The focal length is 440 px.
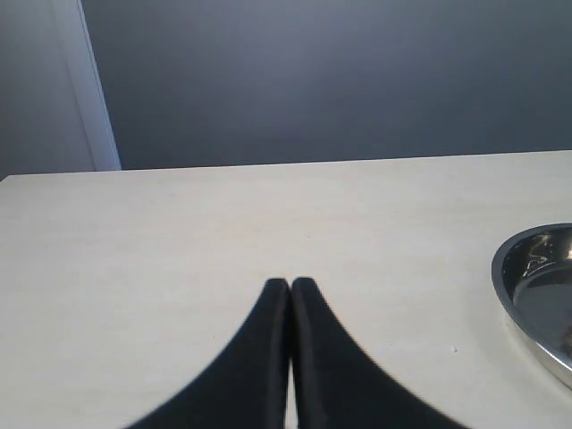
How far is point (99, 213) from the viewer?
605 millimetres

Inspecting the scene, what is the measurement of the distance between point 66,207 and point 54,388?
1.086 feet

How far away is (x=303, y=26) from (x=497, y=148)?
0.53 meters

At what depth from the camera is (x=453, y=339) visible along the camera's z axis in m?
0.38

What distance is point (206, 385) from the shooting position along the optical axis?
70 millimetres

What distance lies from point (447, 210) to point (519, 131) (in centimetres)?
56.2

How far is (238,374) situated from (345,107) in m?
0.94

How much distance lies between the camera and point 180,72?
0.92 metres

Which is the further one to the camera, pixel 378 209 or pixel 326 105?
pixel 326 105

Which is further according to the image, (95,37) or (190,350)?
(95,37)

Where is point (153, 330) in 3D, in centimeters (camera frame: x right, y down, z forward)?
(-11.9, 12.3, 40.3)

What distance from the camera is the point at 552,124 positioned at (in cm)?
99.4

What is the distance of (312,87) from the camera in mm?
947

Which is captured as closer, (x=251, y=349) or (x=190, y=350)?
(x=251, y=349)

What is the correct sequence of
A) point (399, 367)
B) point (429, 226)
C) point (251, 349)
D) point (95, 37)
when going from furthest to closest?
point (95, 37) > point (429, 226) > point (399, 367) > point (251, 349)

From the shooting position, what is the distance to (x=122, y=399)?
338mm

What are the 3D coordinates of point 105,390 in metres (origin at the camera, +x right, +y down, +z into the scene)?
(-0.139, 0.152, 0.347)

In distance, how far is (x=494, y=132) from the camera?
39.52 inches

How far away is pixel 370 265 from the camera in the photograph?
0.47 m

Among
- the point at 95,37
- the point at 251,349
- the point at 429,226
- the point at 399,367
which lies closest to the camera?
the point at 251,349

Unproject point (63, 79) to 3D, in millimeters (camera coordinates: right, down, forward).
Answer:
(-443, -230, 893)

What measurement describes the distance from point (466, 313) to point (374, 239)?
14.1 centimetres

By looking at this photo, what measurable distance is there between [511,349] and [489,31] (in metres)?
0.74
